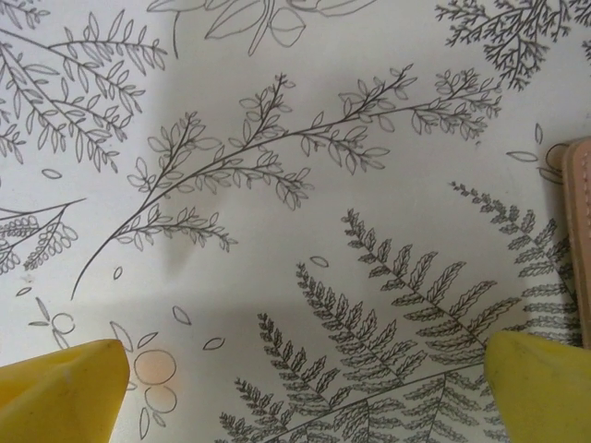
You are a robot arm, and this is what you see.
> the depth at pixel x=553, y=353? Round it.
around 8 centimetres
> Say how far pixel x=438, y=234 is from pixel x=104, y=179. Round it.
around 9 centimetres
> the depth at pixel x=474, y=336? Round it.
around 10 centimetres
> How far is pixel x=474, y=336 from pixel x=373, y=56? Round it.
around 8 centimetres
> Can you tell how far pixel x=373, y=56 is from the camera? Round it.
around 9 centimetres
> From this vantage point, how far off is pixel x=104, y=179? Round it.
around 10 centimetres
